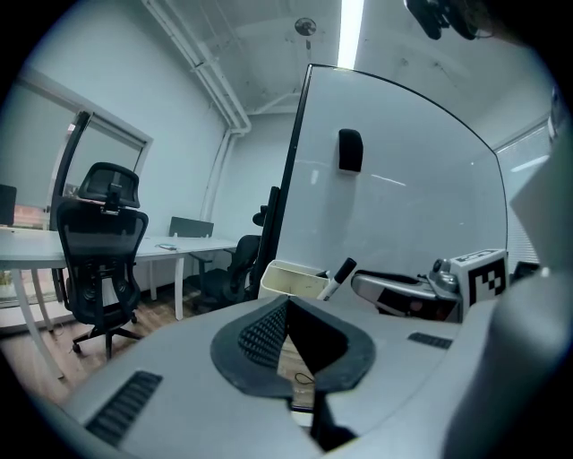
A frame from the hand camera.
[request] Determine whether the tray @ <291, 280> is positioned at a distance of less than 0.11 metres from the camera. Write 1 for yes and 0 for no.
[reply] 0
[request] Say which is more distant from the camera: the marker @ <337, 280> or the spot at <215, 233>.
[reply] spot at <215, 233>
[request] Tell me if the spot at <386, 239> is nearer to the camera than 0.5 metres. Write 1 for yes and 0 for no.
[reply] 1
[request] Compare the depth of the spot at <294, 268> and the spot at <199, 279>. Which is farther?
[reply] spot at <199, 279>
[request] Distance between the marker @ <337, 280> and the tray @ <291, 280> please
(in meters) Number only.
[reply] 0.093
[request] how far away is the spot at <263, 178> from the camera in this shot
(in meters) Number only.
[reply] 2.050
